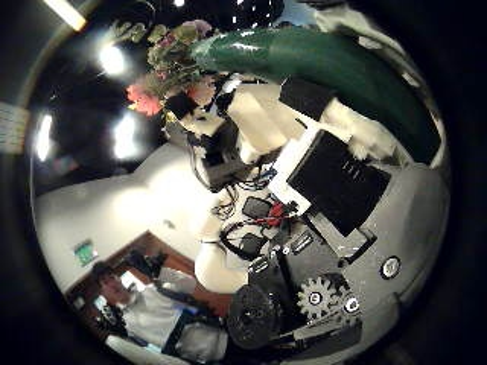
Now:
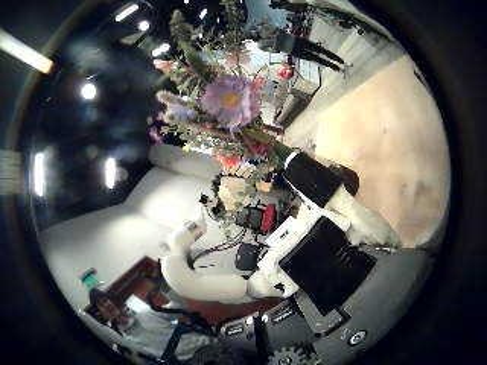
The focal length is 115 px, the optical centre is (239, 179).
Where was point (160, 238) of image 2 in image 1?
[165, 214]
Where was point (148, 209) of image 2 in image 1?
[156, 183]
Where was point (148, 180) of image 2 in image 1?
[160, 154]
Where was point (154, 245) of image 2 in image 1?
[158, 221]
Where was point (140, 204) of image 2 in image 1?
[149, 177]
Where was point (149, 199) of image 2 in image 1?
[159, 174]
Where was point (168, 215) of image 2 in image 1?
[176, 192]
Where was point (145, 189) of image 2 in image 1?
[155, 162]
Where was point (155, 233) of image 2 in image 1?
[161, 208]
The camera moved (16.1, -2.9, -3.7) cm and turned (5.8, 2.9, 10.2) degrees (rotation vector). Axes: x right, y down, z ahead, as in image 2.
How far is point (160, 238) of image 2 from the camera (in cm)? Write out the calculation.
Same point in image 1: (165, 214)
Lens distortion: too large to triangulate
Depth ≈ 163.4 cm
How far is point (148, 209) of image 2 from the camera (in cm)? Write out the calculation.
Same point in image 1: (156, 183)
Lens distortion: too large to triangulate
Depth ≈ 201.8 cm
